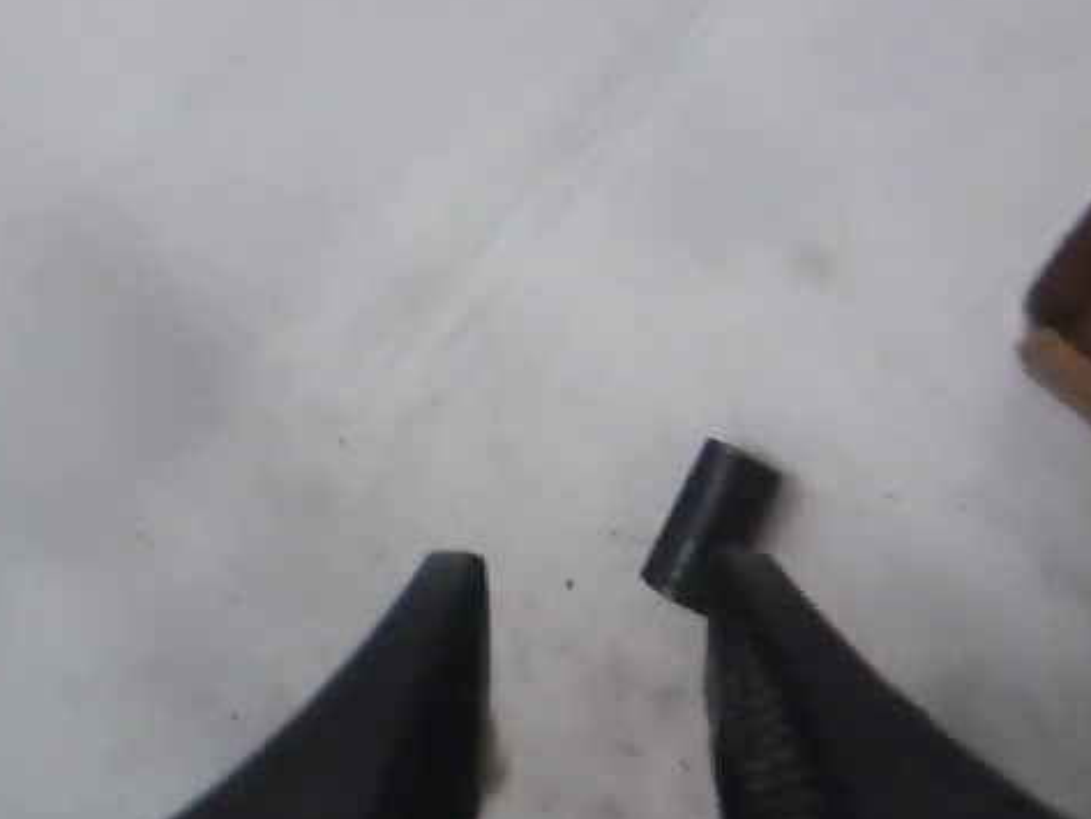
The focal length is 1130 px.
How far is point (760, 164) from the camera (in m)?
0.26
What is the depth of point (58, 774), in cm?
28.6
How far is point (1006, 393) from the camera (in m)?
0.23
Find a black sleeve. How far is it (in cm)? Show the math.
Position in the image: (711, 517)
Edges: (675, 603), (749, 452)
Apparent size = √((749 - 675)² + (603 - 452)²) = 168 px
Actual size ≈ 3.4 cm
Distance = focal length · actual size / apparent size = 1130 · 3.4 / 168 = 22.9 cm
